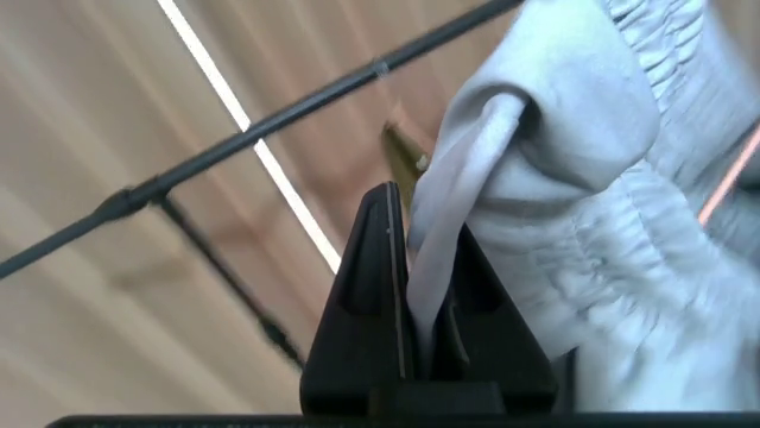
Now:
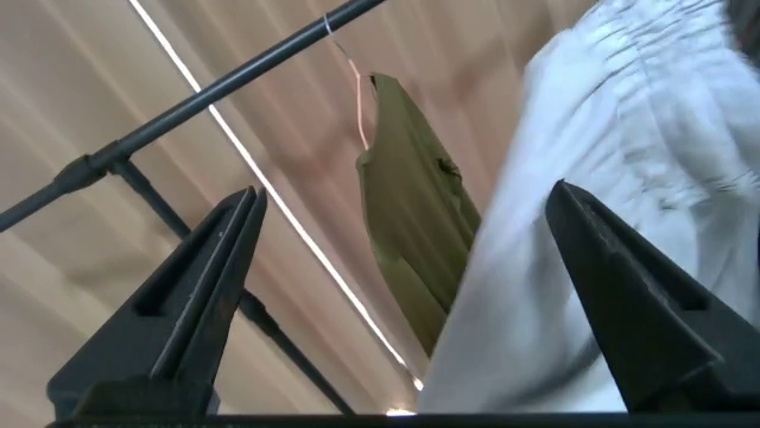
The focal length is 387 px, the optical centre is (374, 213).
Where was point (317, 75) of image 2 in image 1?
[356, 100]
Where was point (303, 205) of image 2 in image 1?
[331, 224]
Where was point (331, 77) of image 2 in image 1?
[371, 103]
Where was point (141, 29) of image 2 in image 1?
[187, 53]
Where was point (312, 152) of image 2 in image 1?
[343, 173]
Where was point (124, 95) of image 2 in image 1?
[166, 117]
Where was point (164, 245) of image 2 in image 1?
[194, 258]
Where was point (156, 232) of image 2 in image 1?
[187, 246]
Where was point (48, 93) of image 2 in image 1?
[95, 114]
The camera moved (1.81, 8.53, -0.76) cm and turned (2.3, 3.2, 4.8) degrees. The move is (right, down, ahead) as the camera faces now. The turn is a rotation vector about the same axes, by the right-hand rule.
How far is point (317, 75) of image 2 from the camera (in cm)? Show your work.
In image 1: (356, 100)
Lens distortion: small
With the camera's turn undone = (356, 100) rotated by (-2.3, -3.2, -4.8) degrees = (326, 119)
Shift in y = 119 - 75 = 44 px
Pixels from centre = 119 - 213 = -94 px
Depth = (focal length * move down - pixels from centre * move ahead) / shift = (387 * 8.53 - (-94) * (-0.76)) / 44 = (3301.11 - 71.44) / 44 = 3229.67 / 44 = 73.4 cm
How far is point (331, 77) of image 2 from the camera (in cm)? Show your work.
In image 1: (371, 103)
Lens distortion: small
With the camera's turn undone = (371, 103) rotated by (-2.3, -3.2, -4.8) degrees = (341, 121)
Shift in y = 121 - 77 = 44 px
Pixels from centre = 121 - 213 = -92 px
Depth = (focal length * move down - pixels from centre * move ahead) / shift = (387 * 8.53 - (-92) * (-0.76)) / 44 = (3301.11 - 69.92) / 44 = 3231.19 / 44 = 73.4 cm
